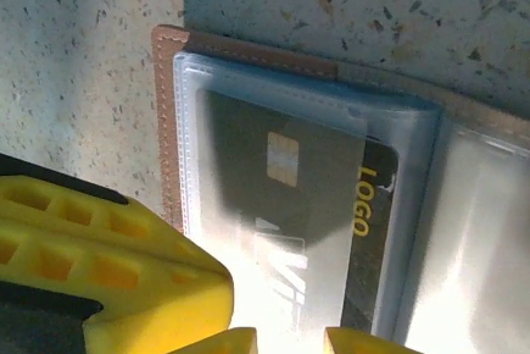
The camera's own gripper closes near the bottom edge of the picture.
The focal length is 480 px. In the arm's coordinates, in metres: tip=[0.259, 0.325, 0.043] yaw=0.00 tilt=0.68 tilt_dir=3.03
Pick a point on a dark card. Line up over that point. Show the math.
Dark card: at (300, 199)
Where the gripper would land: (342, 303)
Error right in the image ≈ -0.011 m
Error up in the image ≈ 0.022 m
Image right, in the arm's axes = (cos(yaw), sin(yaw)) = (cos(0.00), sin(0.00)) = (1.000, 0.000)
Image up, in the arm's axes = (-sin(yaw), cos(yaw)) = (0.000, 1.000)
Move = error right × image right + error up × image up = -0.011 × (1.000, 0.000) + 0.022 × (0.000, 1.000) = (-0.011, 0.022) m
Goal = tip + move = (0.259, 0.325) + (-0.011, 0.022) = (0.248, 0.347) m
Distance to move = √((-0.011)² + 0.022²) = 0.025 m
Lined up to begin with (within 0.02 m)? 0.025 ≥ 0.02, so no
